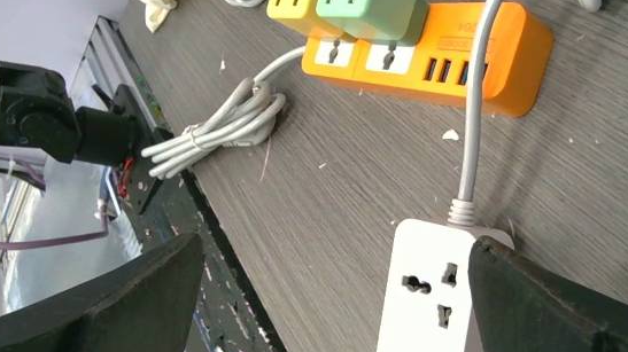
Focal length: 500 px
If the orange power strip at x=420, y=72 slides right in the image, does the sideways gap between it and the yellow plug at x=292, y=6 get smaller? No
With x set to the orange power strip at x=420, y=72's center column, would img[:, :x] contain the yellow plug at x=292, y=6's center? Yes
